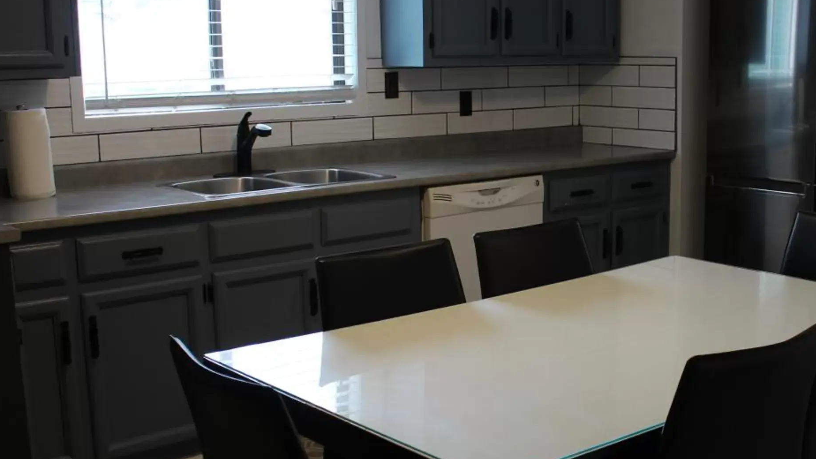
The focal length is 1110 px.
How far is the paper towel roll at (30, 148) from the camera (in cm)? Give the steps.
Opposite edges: (24, 107), (33, 200)
Real span ≈ 29.9 cm
Span in the image = √((33 − 24)² + (200 − 107)²) = 93 px
Depth = focal length × real span / span in the image = 1110 × 29.9 / 93 = 356.9 cm
